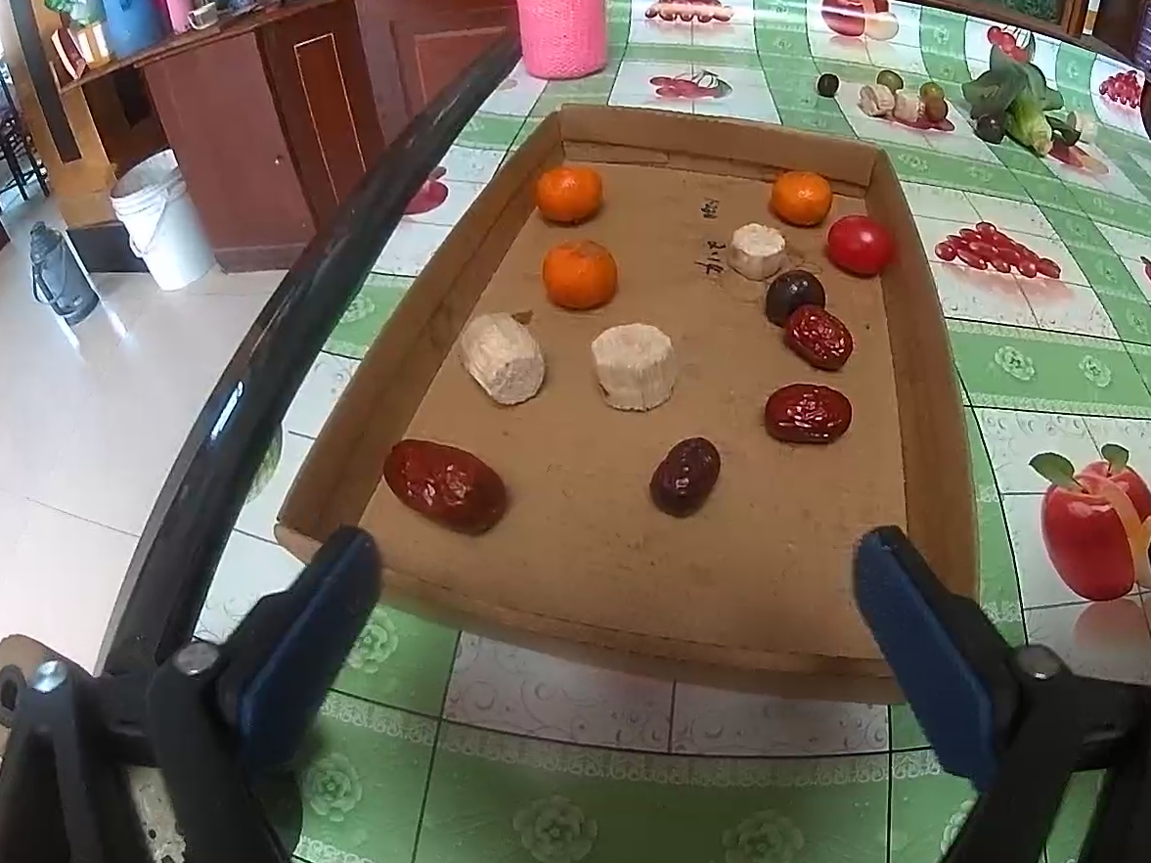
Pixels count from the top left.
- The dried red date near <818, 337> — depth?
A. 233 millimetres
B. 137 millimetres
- A.
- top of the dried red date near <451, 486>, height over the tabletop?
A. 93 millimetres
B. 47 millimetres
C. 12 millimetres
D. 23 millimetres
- D.
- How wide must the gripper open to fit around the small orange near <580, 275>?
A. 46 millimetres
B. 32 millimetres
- B.
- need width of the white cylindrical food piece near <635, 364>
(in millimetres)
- 30 millimetres.
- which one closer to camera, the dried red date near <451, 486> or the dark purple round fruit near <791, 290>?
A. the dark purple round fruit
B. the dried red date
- B.
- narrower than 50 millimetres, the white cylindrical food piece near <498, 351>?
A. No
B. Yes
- B.
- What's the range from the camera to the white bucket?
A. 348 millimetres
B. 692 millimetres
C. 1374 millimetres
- C.
